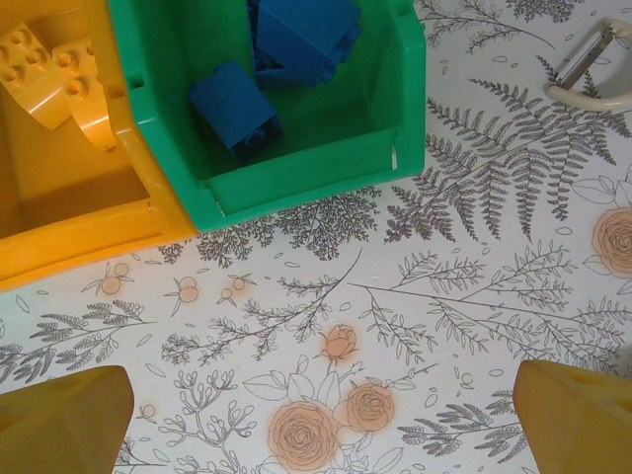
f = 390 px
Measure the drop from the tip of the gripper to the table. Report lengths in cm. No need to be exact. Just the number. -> 13
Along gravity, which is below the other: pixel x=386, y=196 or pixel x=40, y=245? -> pixel x=386, y=196
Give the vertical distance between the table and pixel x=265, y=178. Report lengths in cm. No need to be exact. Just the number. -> 4
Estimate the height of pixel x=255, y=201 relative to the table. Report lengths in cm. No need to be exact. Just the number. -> 4
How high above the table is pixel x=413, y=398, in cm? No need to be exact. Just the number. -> 0
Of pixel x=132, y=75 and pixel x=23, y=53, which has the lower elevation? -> pixel x=23, y=53
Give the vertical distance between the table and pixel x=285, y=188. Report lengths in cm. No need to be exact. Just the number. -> 4
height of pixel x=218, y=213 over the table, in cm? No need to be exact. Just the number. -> 4
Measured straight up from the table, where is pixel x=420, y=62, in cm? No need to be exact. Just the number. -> 7
